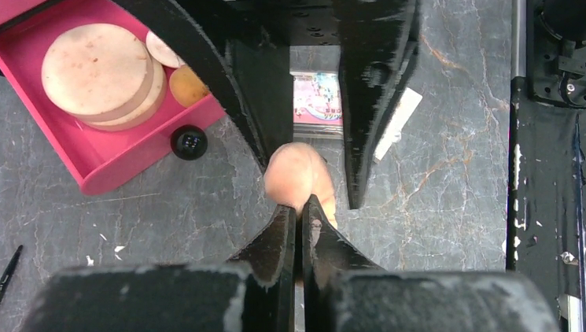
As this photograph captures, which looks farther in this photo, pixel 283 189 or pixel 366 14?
pixel 283 189

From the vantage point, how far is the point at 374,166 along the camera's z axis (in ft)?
1.034

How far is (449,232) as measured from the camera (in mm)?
300

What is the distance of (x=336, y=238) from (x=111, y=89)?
0.270 m

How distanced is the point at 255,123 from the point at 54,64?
0.252 metres

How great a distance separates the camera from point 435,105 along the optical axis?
33.4cm

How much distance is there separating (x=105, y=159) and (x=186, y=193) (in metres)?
0.077

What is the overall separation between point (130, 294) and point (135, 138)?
0.307 metres

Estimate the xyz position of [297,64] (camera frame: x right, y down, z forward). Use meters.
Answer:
(0.005, -0.103, 0.343)

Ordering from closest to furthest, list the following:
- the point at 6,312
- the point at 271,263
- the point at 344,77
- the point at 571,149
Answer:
the point at 271,263 → the point at 344,77 → the point at 6,312 → the point at 571,149

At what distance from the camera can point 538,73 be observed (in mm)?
334

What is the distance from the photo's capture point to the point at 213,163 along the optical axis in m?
0.313

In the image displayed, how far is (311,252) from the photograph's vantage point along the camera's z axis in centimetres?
8.4

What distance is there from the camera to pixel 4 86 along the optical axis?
1.080 feet

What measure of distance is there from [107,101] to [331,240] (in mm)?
265

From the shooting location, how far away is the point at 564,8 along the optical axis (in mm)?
322

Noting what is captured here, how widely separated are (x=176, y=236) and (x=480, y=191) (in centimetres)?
27.7

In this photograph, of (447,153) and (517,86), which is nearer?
(447,153)

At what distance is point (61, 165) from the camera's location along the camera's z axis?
0.309 m

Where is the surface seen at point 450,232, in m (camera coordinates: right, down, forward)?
(0.141, 0.060, 0.300)

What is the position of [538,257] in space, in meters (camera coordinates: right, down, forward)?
(0.219, 0.082, 0.295)

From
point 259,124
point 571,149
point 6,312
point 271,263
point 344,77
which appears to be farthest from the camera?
point 571,149

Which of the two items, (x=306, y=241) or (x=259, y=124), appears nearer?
(x=306, y=241)
